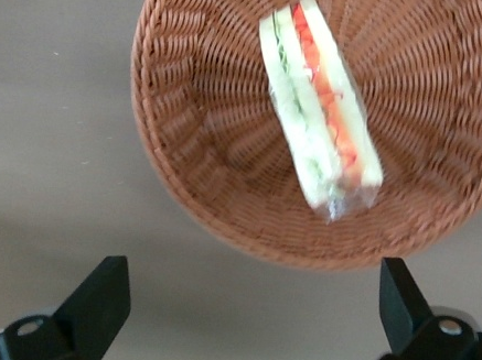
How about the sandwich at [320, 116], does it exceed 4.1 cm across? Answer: Yes
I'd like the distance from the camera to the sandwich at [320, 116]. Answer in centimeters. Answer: 27.4
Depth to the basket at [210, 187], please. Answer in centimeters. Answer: 35.5
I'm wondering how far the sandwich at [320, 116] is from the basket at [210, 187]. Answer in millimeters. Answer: 131
